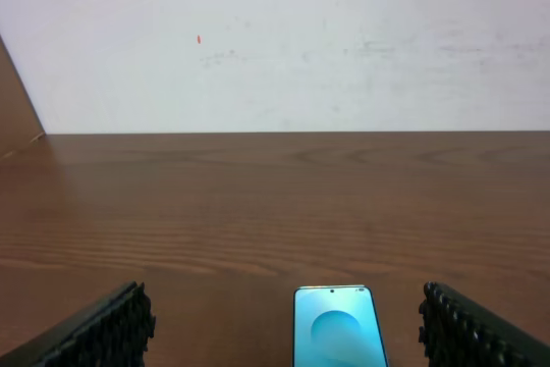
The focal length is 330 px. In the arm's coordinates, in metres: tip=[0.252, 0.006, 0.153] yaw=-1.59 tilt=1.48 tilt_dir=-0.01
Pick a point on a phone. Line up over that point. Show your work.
Phone: pixel (339, 326)
Going straight down, the gripper lands: below the image
Offset right in the image ≈ 0.034 m
Offset up in the image ≈ 0.102 m
Image right, in the arm's axes = (cos(yaw), sin(yaw)) = (cos(-1.59), sin(-1.59)) = (-0.019, -1.000)
Image up, in the arm's axes = (-sin(yaw), cos(yaw)) = (1.000, -0.019)
Move = offset right × image right + offset up × image up = 0.034 × (-0.019, -1.000) + 0.102 × (1.000, -0.019) = (0.101, -0.036) m
Target = tip + move = (0.252, 0.006) + (0.101, -0.036) = (0.353, -0.030) m
Distance to move = √(0.101² + (-0.036)²) = 0.107 m
Lined up before moving (within 0.02 m)? 0.107 ≥ 0.02, so no
